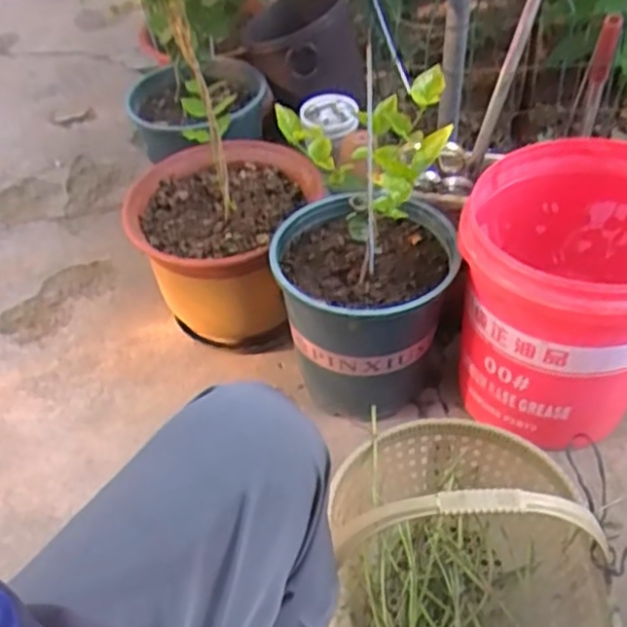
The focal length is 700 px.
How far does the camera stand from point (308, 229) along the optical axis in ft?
3.410

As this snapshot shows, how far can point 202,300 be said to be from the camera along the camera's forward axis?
1138 millimetres

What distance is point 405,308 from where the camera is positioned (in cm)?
90.0

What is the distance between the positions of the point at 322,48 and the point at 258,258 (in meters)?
0.388

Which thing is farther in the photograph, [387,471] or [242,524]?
[387,471]

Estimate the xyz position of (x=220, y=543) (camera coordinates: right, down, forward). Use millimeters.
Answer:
(-59, 146, 421)

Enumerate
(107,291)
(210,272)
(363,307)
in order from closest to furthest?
(363,307), (210,272), (107,291)

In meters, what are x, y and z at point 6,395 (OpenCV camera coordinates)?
(-0.522, 0.140, 1.143)

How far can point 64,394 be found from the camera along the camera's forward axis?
3.826 ft

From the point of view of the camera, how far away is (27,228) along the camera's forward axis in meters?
1.482

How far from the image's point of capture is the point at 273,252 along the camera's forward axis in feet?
3.297

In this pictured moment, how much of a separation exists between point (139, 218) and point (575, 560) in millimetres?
796

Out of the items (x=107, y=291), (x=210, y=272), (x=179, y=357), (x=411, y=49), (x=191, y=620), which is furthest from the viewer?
(x=411, y=49)

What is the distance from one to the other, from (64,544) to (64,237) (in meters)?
1.124

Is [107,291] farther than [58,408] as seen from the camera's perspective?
Yes

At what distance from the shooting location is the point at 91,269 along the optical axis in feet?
4.558

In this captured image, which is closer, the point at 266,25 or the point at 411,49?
the point at 266,25

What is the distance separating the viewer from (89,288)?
1333 millimetres

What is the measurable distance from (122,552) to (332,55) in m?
0.960

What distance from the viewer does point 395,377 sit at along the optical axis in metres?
1.070

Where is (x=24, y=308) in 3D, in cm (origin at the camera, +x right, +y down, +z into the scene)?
(-55.0, -0.7, 130.7)

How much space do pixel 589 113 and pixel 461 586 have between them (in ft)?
2.249

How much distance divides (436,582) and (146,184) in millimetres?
764
